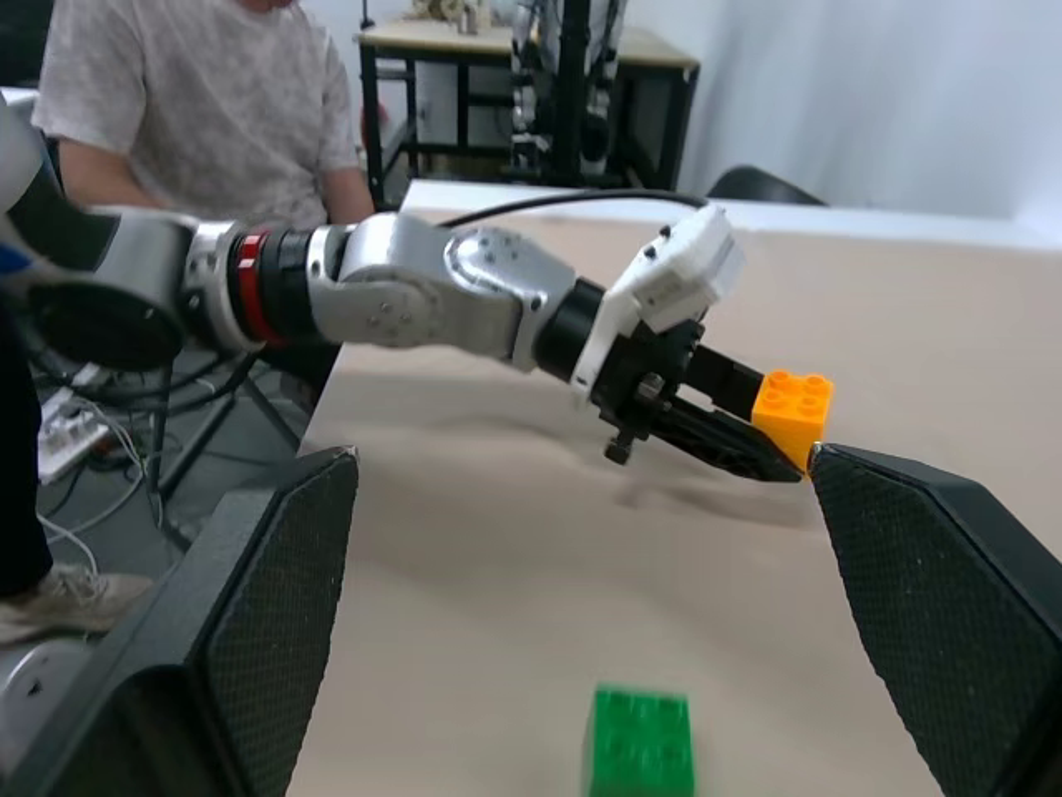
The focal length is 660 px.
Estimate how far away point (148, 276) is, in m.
0.310
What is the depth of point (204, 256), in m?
0.325
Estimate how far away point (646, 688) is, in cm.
24.9
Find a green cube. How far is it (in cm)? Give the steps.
Position in the image: (641, 744)
Edges: (586, 740), (692, 740)
Apparent size = 692 - 586 = 106 px
True size ≈ 3.2 cm
Depth = focal length × true size / apparent size = 660 × 3.2 / 106 = 19.9 cm
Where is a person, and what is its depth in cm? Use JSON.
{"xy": [214, 102], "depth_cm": 95.2}
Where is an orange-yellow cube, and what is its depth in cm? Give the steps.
Position in the image: (794, 410)
Edges: (752, 409), (824, 426)
Apparent size = √((824 - 752)² + (426 - 409)²) = 74 px
True size ≈ 3.5 cm
Depth = focal length × true size / apparent size = 660 × 3.5 / 74 = 31.2 cm
